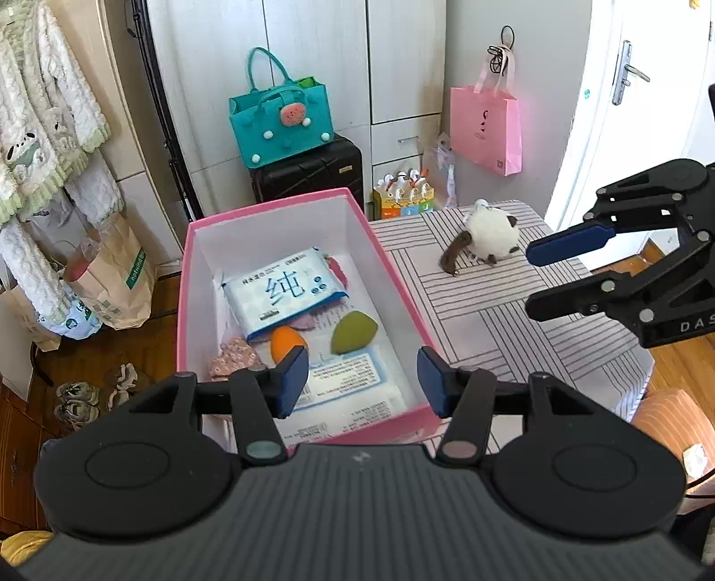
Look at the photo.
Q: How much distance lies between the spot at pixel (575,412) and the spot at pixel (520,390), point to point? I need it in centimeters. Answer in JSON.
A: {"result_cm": 2.1}
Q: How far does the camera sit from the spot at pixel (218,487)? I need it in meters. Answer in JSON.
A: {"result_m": 0.044}
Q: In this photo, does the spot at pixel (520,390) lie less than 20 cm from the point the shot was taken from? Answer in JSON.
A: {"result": true}
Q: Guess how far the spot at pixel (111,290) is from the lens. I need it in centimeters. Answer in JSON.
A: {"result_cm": 85.3}
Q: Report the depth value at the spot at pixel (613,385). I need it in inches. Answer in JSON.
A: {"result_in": 12.1}
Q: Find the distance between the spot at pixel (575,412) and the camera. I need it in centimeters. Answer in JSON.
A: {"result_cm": 7.3}
